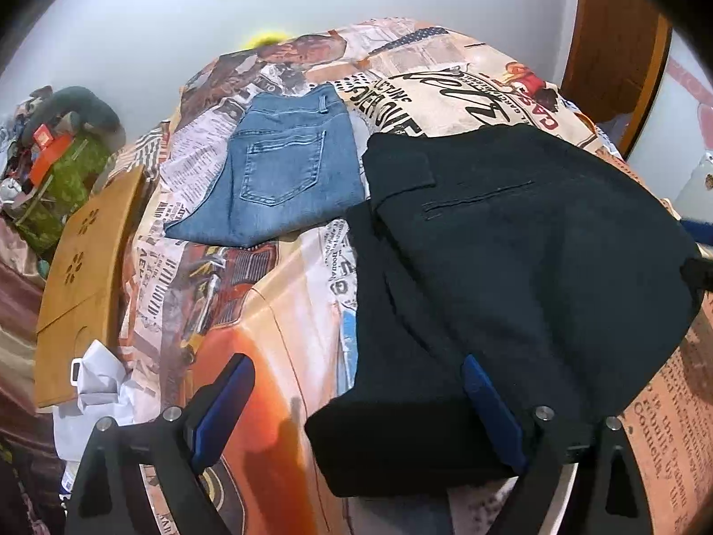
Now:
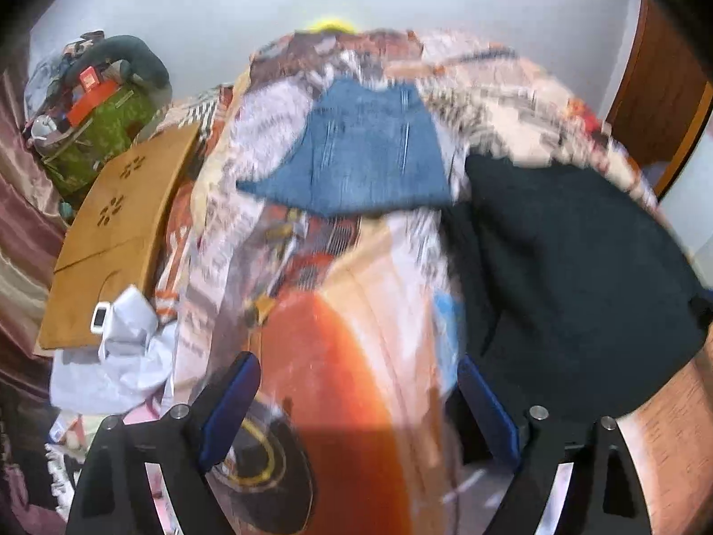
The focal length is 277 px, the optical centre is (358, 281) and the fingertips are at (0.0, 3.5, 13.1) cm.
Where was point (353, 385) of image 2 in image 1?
[269, 417]
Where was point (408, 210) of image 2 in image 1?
[323, 225]
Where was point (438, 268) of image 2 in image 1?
[347, 283]
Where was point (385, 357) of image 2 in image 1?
[295, 386]
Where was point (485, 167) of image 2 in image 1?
[381, 151]
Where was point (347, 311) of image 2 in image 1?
[264, 340]
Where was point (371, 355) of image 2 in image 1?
[283, 385]
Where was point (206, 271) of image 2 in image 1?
[144, 318]
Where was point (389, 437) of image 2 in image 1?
[300, 470]
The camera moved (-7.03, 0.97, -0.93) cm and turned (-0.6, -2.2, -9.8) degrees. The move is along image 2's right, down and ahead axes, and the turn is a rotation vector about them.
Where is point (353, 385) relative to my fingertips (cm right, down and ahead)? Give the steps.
In image 1: (269, 417)
Lens distortion: too large to triangulate
Depth ≈ 18.8 cm
Right of the camera ≈ -0.3 cm
Down from the camera ≈ 7.4 cm
Offset = (right, down, depth) − fingertips = (-0.3, 7.4, 18.8) − (0.0, 3.5, 13.1) = (-0.3, 3.9, 5.7) cm
Is that point where the fingertips would close? no
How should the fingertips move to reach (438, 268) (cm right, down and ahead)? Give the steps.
In image 1: (347, 283)
Lens distortion: small
Without the rotation = (347, 283) rotated by (0.6, 2.2, 9.8) degrees = (358, 279)
Shift in x = 358 − 438 = -80 px
Pixels from centre = 358 − 358 = 0 px
Depth = (focal length × move right − pixels from centre × move ahead) ÷ shift = (277 × (-7.03) − 0 × (-0.93)) ÷ (-80) = (-1947.31 − 0) ÷ (-80) = -1947.31 ÷ (-80) = 24.3 cm
Right of the camera ≈ 7.3 cm
Down from the camera ≈ -1.1 cm
Offset = (right, down, depth) − fingertips = (7.3, -1.1, 24.3) − (0.0, 3.5, 13.1) = (7.3, -4.6, 11.2) cm
Is that point where the fingertips would close? no
